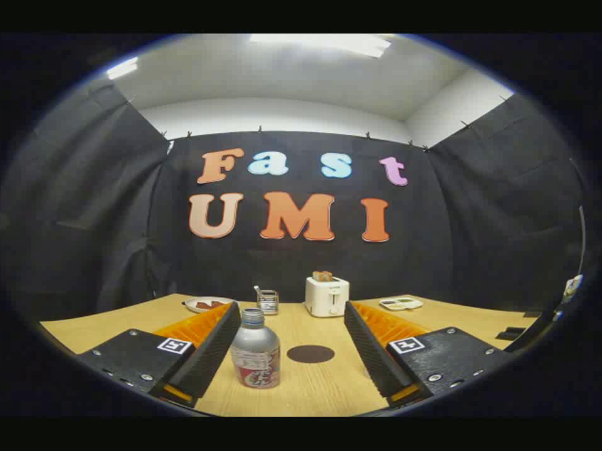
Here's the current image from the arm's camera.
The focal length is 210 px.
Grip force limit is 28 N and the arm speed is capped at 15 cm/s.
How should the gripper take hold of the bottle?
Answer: Close the jaws gently around the sides of its body and keep it upright as it is lifted.
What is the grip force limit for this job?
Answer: The grip force limit is 28 N.
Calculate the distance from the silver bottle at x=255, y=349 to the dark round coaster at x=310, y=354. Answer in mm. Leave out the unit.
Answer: 195
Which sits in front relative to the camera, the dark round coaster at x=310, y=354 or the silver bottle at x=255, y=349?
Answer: silver bottle
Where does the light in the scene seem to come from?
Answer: It seems to come from bright light fixtures on the ceiling.
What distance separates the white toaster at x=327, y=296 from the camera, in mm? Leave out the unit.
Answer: 554
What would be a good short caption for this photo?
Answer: A gripper's view of a wooden tabletop set with a few items, with big colourful letters on a black backdrop.
